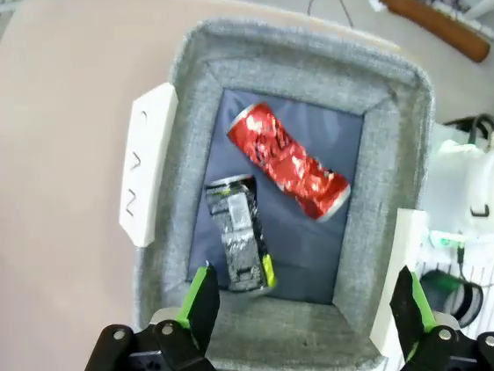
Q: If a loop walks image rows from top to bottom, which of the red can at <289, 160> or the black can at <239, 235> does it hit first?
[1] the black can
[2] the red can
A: 2
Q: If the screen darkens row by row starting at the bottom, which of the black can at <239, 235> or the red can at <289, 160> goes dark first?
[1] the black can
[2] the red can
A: 1
